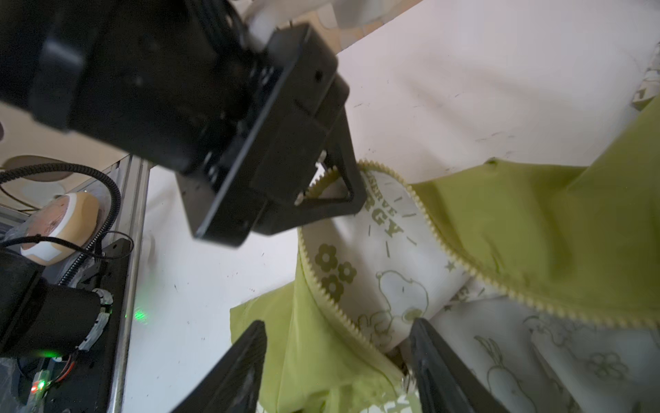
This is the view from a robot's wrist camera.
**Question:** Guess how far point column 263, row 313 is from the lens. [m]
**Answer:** 0.216 metres

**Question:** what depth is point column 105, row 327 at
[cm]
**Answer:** 26.0 centimetres

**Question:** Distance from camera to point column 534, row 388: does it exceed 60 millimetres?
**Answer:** yes

